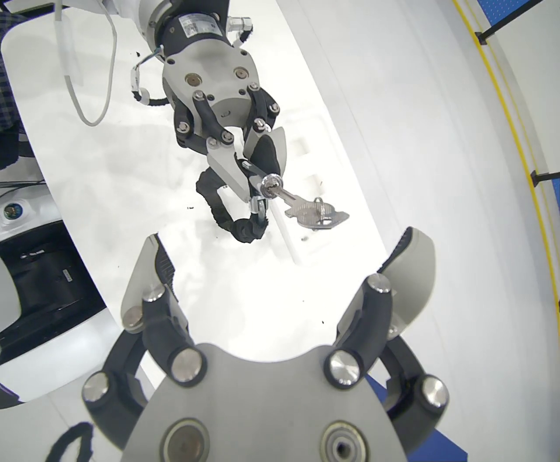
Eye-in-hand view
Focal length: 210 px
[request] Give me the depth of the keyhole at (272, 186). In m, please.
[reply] Roughly 0.157 m.
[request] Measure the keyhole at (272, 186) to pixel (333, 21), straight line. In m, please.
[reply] Straight line: 1.737 m.
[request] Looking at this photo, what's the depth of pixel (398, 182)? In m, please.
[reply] 1.337 m, roughly.
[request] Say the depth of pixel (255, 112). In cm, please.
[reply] Maybe 16.9 cm.
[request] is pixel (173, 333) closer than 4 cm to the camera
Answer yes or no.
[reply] No
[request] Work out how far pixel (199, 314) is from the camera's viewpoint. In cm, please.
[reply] Its depth is about 41.3 cm.
